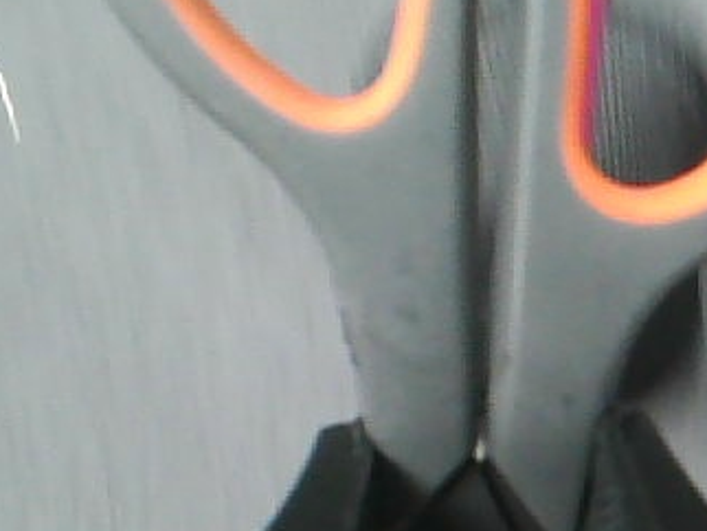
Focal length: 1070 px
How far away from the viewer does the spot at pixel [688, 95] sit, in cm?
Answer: 25.8 cm
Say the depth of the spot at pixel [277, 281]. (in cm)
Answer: 37.8 cm
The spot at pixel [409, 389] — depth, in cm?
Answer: 11.7 cm
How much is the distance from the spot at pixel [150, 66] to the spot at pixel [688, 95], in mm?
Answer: 254 mm
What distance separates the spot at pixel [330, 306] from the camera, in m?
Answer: 0.368 m
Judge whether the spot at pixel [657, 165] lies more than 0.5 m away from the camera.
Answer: No
